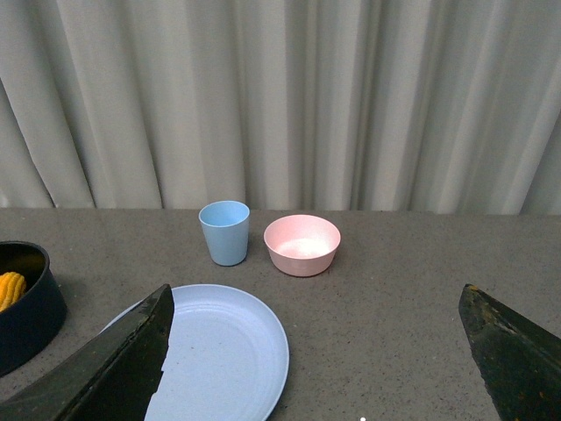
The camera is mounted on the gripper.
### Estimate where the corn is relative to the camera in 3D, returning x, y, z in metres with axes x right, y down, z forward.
(-0.358, 0.091, 0.462)

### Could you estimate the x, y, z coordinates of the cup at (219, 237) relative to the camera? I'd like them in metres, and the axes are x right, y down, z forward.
(-0.091, 0.033, 0.516)

